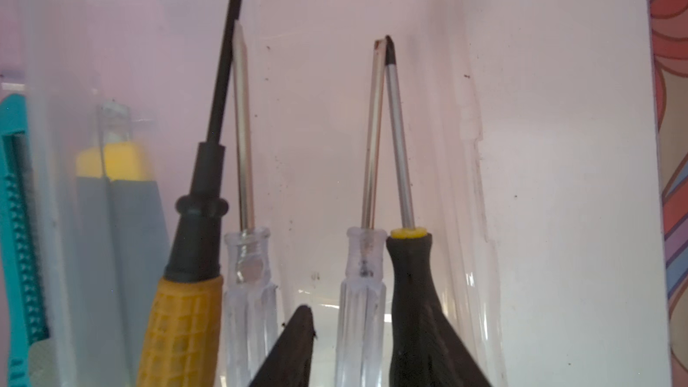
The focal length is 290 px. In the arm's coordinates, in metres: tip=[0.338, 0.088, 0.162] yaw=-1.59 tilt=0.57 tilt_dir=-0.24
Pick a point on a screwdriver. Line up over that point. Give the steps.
Screwdriver: pixel (177, 366)
Going straight down, the gripper lands at: (355, 308)
Gap right in the image ≈ -0.054 m
Gap up in the image ≈ -0.009 m
Image right, in the arm's axes = (cos(yaw), sin(yaw)) = (cos(-1.59), sin(-1.59)) = (-0.019, -1.000)
Image up, in the arm's axes = (-sin(yaw), cos(yaw)) = (1.000, -0.019)
Move = gap right * image right + gap up * image up = -0.054 * (-0.019, -1.000) + (-0.009) * (1.000, -0.019) = (-0.008, 0.054) m
New position = tip + move = (0.338, 0.088) + (-0.008, 0.054) = (0.330, 0.142) m
Distance to move = sqrt((-0.008)^2 + 0.054^2) = 0.055 m
Lined up already (within 0.02 m)? 0.055 >= 0.02, so no
